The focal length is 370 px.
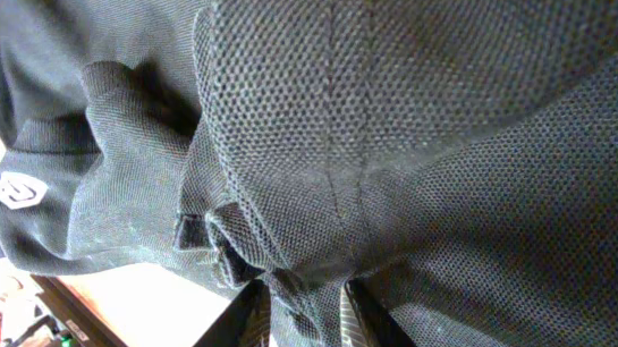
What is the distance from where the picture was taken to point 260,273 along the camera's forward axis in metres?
0.10

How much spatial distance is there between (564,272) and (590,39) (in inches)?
1.88

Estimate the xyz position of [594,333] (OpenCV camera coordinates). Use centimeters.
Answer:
(6.0, 3.3, 7.7)

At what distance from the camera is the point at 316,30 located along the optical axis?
0.07 meters

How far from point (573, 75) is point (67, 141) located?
204mm

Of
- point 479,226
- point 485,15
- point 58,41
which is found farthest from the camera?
point 58,41

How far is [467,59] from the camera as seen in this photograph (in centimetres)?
6.5

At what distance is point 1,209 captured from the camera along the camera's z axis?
181mm

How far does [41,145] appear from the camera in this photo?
0.582 ft

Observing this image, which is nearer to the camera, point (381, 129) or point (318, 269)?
point (381, 129)

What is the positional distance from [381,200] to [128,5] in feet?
0.42

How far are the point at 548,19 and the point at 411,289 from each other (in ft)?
0.22

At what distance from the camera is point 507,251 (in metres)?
0.08

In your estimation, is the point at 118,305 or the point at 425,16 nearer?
the point at 425,16

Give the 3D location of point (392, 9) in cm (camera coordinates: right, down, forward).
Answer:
(1.5, -2.9, 6.5)

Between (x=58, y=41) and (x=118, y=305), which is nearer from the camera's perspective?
(x=58, y=41)

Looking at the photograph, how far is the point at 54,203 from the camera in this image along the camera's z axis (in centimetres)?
18.4

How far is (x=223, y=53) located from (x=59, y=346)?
0.47 meters

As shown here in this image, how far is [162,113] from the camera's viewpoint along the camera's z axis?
137 millimetres

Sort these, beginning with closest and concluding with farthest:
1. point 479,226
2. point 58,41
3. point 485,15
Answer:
point 485,15
point 479,226
point 58,41

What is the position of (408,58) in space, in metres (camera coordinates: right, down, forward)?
(0.018, -0.021, 0.066)

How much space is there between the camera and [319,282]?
100 millimetres
